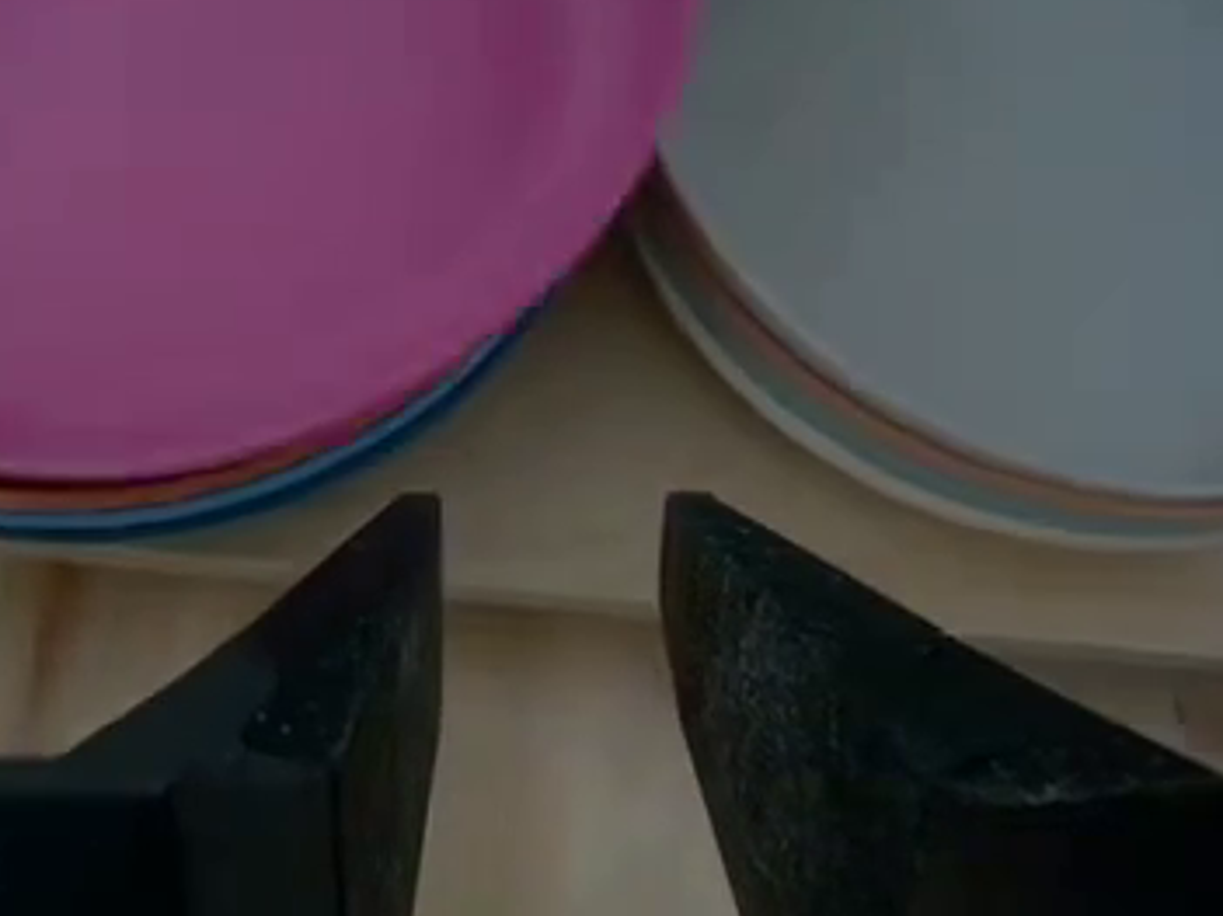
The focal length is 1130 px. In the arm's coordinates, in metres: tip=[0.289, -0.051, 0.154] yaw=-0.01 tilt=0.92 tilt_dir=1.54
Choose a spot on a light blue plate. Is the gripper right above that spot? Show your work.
Light blue plate: pixel (155, 520)
Going straight down, the gripper lands at: (501, 843)
Gap right in the picture ≈ -0.062 m
Gap up in the picture ≈ 0.037 m
Picture right, in the arm's axes = (cos(yaw), sin(yaw)) = (cos(-0.01), sin(-0.01)) = (1.000, -0.010)
Picture up, in the arm's axes = (-sin(yaw), cos(yaw)) = (0.010, 1.000)
Move = gap right · picture right + gap up · picture up = -0.062 · (1.000, -0.010) + 0.037 · (0.010, 1.000) = (-0.062, 0.038) m
Goal = tip + move = (0.289, -0.051) + (-0.062, 0.038) = (0.227, -0.013) m
Distance to move = √((-0.062)² + 0.038²) = 0.073 m
Lined up (within 0.02 m)? 0.073 ≥ 0.02, so no
